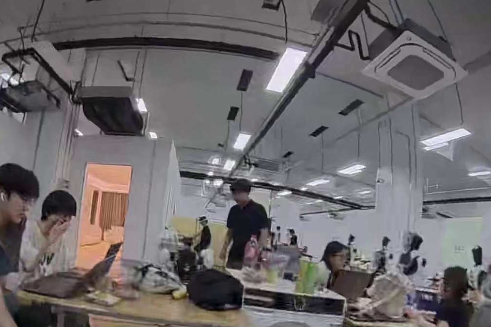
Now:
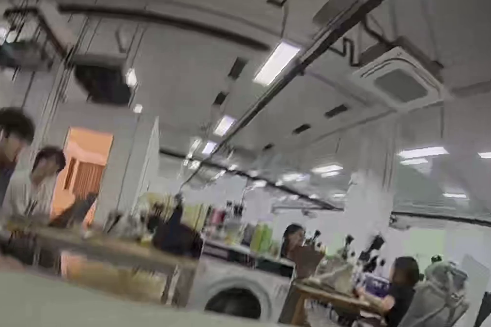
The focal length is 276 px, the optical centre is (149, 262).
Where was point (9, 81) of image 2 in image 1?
[20, 124]
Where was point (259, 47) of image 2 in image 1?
[265, 55]
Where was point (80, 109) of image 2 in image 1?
[95, 142]
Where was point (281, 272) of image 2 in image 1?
[331, 308]
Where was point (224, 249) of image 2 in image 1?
[267, 293]
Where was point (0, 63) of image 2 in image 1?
[7, 107]
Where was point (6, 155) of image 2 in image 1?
[10, 215]
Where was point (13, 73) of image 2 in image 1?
[22, 115]
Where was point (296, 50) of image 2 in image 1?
[303, 53]
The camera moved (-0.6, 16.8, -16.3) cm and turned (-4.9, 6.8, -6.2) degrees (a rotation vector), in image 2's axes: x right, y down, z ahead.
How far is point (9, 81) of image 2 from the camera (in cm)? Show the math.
Same point in image 1: (20, 124)
Lens distortion: too large to triangulate
Depth by eye ≈ 464.1 cm
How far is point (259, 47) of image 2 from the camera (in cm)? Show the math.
Same point in image 1: (265, 55)
Lens distortion: too large to triangulate
Depth by eye ≈ 297.9 cm
